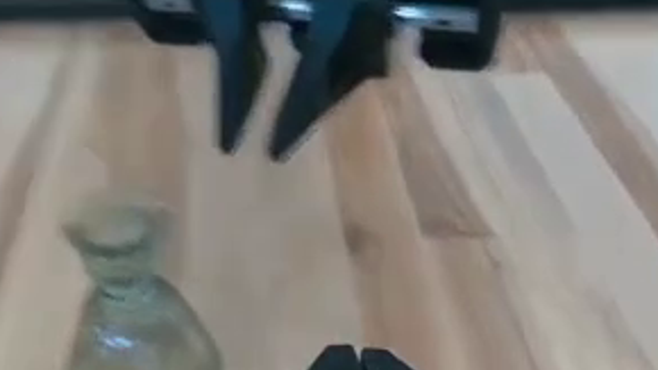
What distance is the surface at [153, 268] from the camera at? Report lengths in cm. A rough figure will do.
28 cm
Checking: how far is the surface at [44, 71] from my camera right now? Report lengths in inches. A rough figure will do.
21 in
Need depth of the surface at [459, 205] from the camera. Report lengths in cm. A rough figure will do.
44 cm
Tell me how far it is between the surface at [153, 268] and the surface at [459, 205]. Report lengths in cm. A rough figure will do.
21 cm
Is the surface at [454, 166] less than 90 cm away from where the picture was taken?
Yes
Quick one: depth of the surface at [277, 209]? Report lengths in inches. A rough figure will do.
17 in
